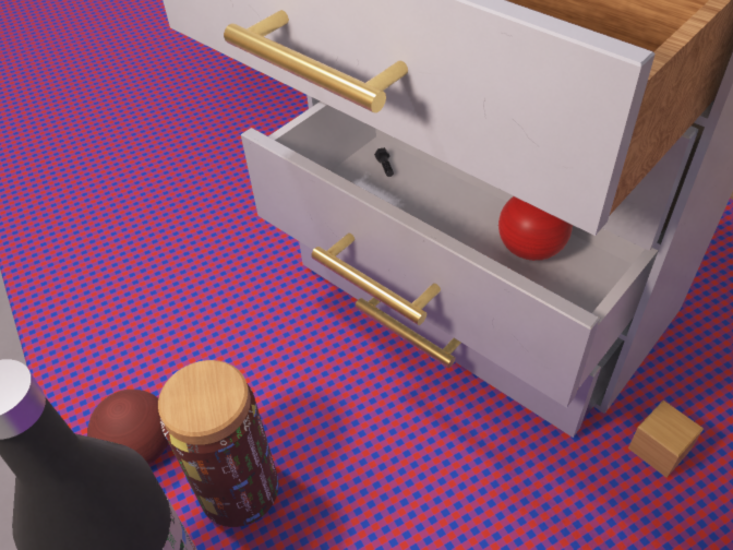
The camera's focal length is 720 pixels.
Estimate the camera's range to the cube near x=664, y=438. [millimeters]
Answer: Close to 568 millimetres.
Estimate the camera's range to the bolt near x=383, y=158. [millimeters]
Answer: Close to 688 millimetres.
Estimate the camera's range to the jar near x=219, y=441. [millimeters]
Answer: Close to 480 millimetres.
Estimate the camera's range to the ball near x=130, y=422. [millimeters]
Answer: Close to 570 millimetres.
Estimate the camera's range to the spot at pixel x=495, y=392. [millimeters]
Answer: Close to 647 millimetres.
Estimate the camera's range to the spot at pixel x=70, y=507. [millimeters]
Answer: Close to 354 millimetres.
